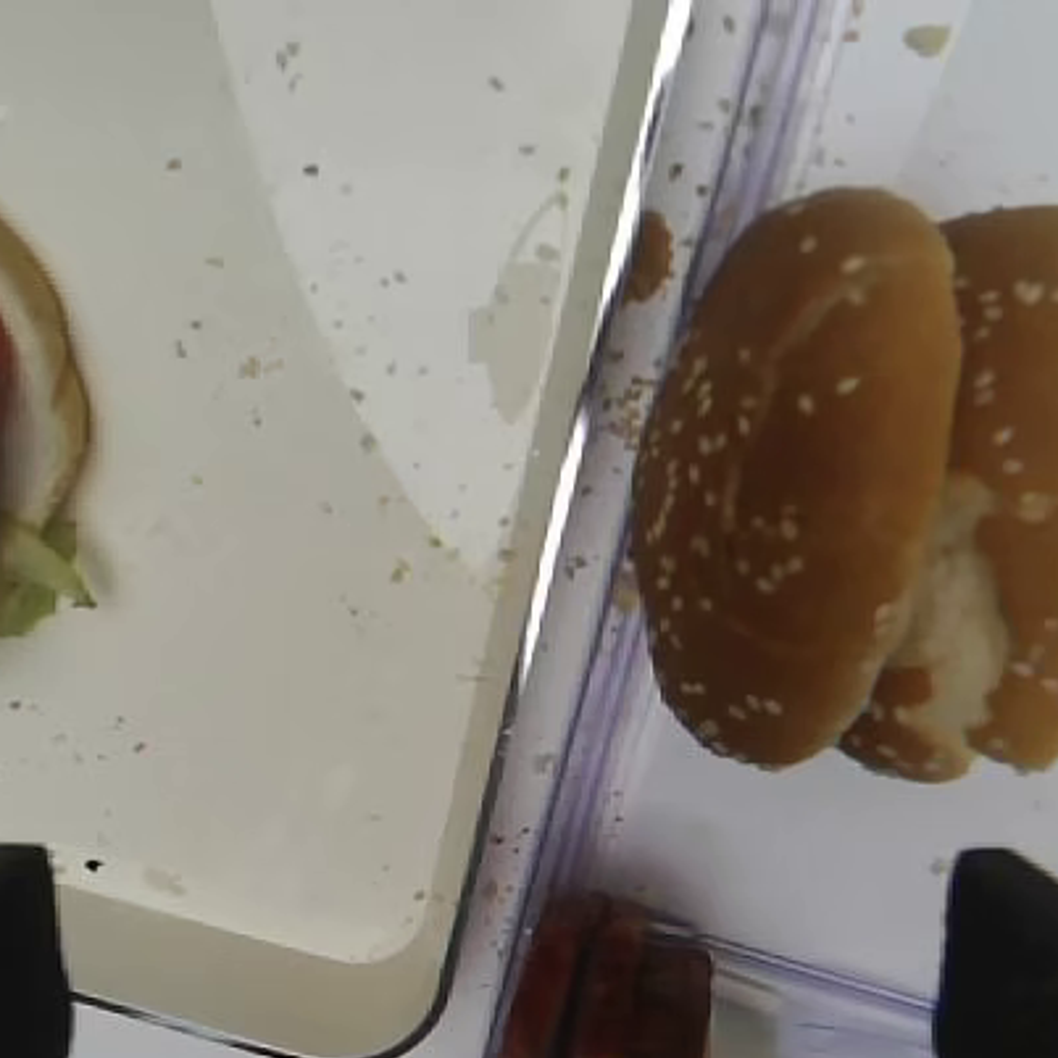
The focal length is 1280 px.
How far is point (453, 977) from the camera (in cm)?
30.5
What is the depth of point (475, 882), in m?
0.28
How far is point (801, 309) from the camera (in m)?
0.17
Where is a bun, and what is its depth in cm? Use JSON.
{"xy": [793, 459], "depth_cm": 16.4}
